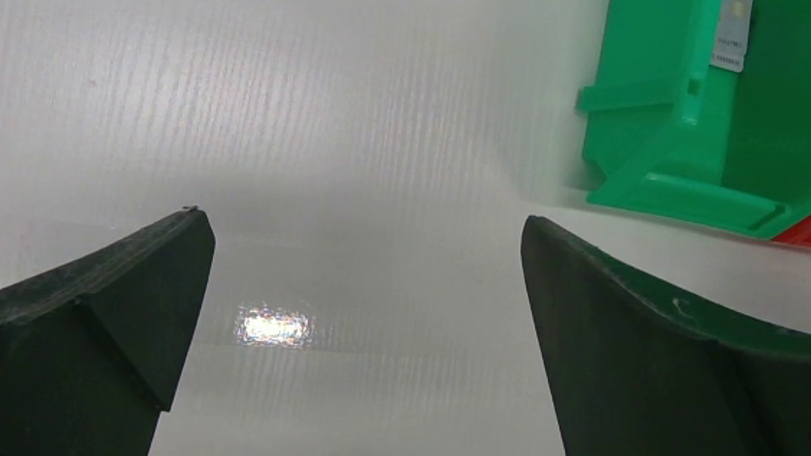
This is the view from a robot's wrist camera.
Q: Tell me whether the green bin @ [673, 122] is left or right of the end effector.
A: right
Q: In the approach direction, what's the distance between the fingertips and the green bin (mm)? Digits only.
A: 83
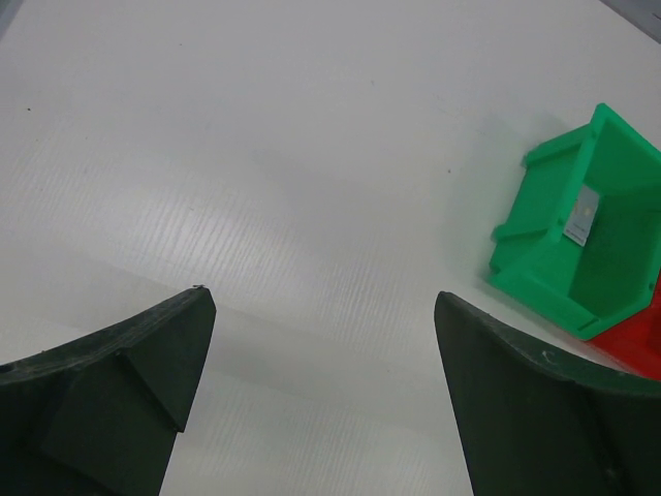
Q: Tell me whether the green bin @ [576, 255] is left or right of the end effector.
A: right
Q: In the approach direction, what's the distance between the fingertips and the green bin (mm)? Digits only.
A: 175
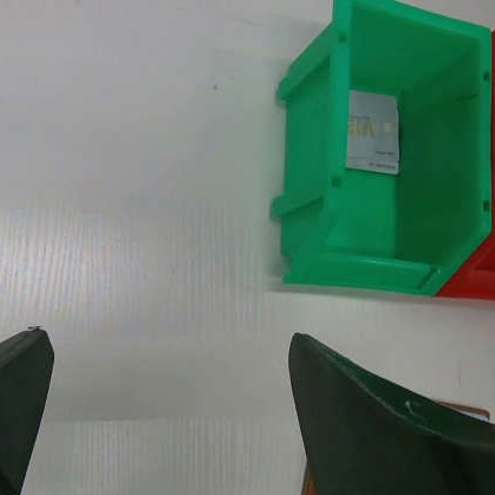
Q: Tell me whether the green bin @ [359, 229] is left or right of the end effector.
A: right
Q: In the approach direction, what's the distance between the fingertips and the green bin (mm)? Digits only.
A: 179
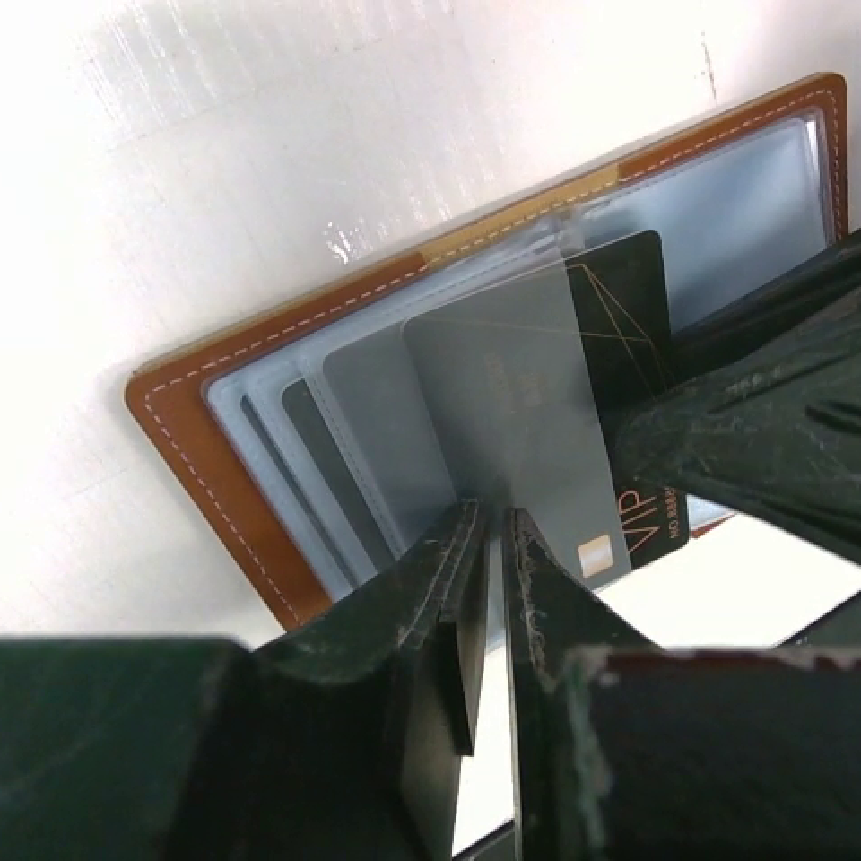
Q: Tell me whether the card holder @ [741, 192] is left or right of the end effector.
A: right
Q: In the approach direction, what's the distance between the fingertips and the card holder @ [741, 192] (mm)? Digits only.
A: 53
